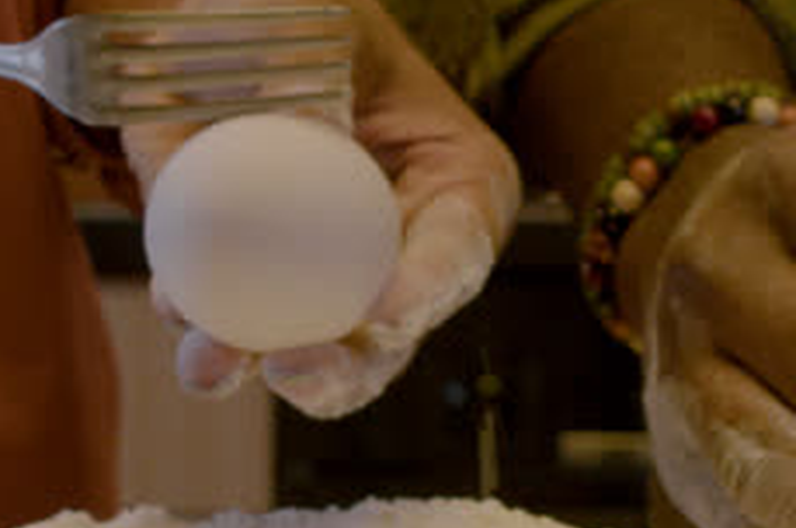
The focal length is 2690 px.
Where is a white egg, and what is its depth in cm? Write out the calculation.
Position in the image: (272, 231)
Edge pixels: (147, 217), (398, 244)
Apparent size = √((398 − 147)² + (244 − 217)²) = 252 px
True size ≈ 4.6 cm
Depth = focal length × true size / apparent size = 2690 × 4.6 / 252 = 49.1 cm
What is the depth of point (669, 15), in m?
0.573
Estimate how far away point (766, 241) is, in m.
0.520
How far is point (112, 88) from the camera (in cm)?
46.1
